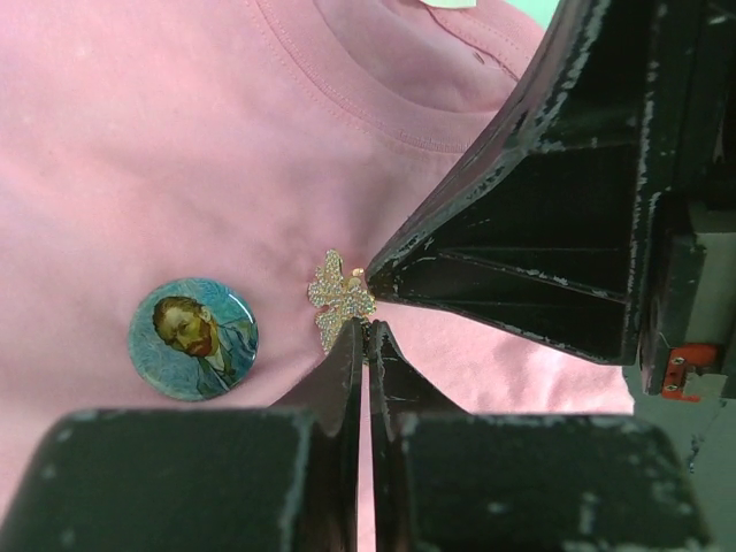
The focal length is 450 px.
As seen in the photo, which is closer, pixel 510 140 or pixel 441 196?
pixel 510 140

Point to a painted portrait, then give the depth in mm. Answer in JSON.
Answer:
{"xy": [194, 338], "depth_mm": 156}

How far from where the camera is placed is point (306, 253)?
0.168 m

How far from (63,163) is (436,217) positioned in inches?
4.91

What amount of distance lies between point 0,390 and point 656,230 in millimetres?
192

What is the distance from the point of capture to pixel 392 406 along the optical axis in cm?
8.1

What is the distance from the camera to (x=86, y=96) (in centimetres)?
14.9

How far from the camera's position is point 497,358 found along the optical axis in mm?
184

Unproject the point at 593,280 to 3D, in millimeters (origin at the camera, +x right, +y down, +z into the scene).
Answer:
(52, 0, 105)

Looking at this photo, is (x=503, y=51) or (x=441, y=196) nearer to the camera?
(x=441, y=196)

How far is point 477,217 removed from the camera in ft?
0.374

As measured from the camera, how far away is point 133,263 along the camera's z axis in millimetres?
154

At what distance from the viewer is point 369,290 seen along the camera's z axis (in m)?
0.151

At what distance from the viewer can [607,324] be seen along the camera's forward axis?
0.115 m

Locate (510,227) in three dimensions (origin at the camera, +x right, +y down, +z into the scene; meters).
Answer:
(0.034, -0.013, 0.112)

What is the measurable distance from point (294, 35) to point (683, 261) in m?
0.146

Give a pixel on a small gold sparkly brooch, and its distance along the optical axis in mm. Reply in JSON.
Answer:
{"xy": [340, 300], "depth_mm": 165}

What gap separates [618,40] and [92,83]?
0.516 ft

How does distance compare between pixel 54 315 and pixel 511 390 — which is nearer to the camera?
pixel 54 315
